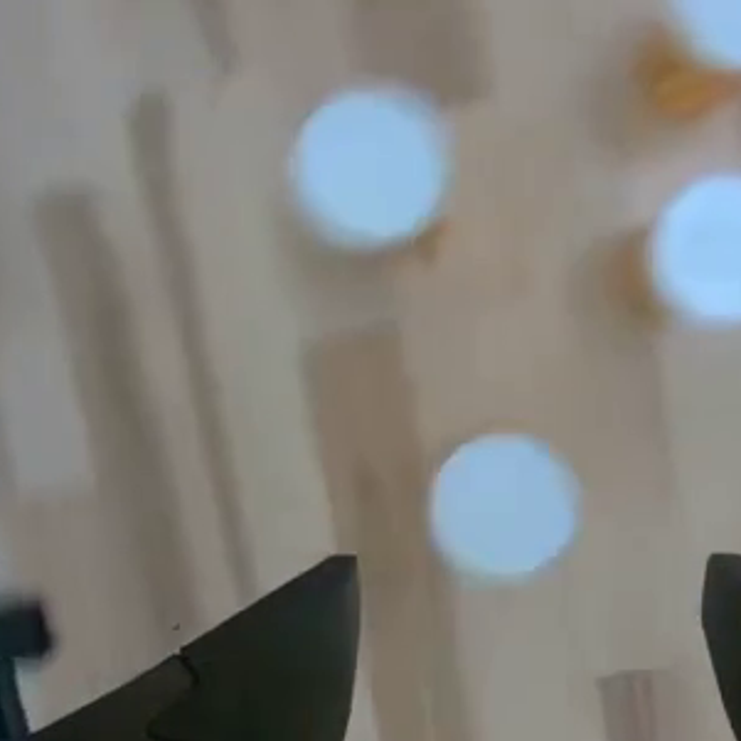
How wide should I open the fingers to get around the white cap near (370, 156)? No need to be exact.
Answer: 5 centimeters.
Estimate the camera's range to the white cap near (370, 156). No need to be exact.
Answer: 23 centimeters.
